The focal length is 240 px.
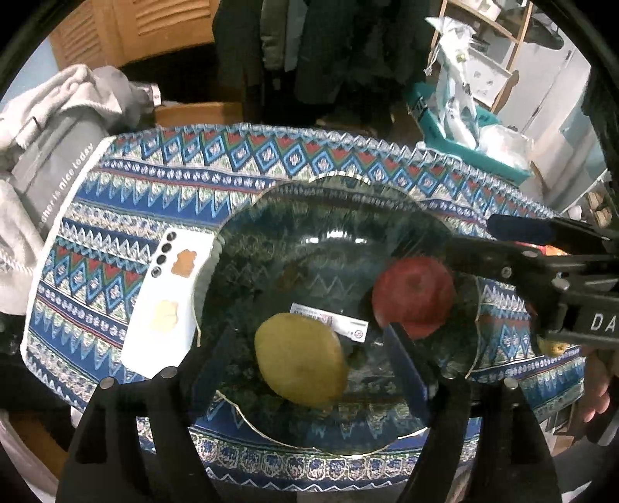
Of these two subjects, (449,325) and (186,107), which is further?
(186,107)

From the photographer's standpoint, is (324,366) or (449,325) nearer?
(324,366)

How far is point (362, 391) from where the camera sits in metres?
0.187

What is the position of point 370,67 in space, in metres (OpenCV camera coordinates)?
(0.145, -0.451, 0.401)

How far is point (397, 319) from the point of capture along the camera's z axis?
17.2 cm

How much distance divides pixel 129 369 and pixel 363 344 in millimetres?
232

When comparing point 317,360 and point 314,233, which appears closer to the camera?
point 317,360

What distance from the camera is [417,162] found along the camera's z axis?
0.294 metres

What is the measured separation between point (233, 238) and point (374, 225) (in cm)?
14.7

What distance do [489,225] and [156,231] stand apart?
13.01 inches

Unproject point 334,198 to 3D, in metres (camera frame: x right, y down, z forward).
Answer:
(0.027, -0.064, 0.238)

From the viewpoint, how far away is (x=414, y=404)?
0.069m

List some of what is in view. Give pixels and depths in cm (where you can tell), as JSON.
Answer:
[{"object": "white phone", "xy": [164, 302], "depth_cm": 19.9}, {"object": "yellow-green pear", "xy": [301, 358], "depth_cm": 14.6}, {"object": "clear glass bowl", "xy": [332, 216]}, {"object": "red apple", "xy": [413, 296], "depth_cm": 16.6}]

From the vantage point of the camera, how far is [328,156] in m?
0.284

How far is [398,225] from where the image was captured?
0.228 m

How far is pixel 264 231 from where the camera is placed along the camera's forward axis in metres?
0.247

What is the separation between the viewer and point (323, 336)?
0.158m

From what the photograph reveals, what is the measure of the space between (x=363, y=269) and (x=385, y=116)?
598mm
